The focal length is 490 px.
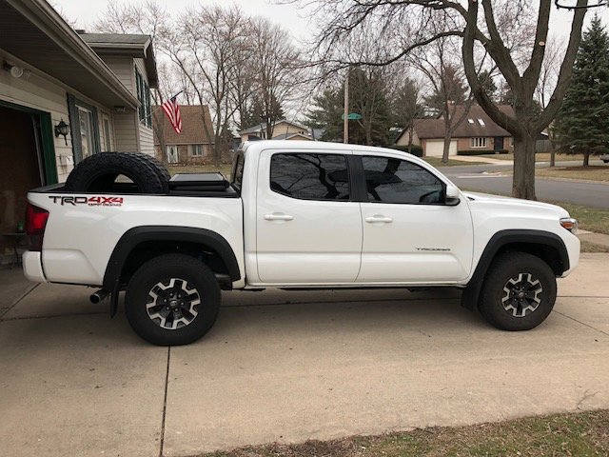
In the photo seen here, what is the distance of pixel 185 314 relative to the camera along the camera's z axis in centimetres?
424

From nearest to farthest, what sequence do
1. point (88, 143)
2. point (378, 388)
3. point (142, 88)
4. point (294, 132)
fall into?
point (378, 388) < point (88, 143) < point (142, 88) < point (294, 132)

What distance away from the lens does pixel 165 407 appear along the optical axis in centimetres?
334

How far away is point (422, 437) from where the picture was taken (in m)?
3.03

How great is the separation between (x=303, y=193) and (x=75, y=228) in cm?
192

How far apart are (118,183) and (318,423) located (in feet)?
11.0

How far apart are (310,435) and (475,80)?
12.3m

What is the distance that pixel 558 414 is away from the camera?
328 cm

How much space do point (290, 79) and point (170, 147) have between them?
40.2 meters

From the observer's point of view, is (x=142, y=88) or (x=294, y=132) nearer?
(x=142, y=88)

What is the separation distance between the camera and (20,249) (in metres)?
7.55

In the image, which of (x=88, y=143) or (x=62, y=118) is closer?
(x=62, y=118)

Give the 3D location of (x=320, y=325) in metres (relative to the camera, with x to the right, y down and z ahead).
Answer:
(0.16, 0.97, 4.94)

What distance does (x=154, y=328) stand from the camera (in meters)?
4.18

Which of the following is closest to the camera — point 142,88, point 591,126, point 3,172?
point 3,172

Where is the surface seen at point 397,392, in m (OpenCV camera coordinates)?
(0.67, 1.19, 3.56)

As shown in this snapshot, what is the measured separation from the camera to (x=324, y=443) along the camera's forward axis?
2957 mm

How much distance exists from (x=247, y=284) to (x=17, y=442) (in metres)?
2.07

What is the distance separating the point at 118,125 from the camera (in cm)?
1544

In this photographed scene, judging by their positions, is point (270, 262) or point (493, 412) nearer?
point (493, 412)

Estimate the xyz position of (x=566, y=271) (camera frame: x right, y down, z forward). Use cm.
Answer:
(263, 43, 493)

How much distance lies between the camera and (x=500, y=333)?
4742 millimetres

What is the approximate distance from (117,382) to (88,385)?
7.8 inches
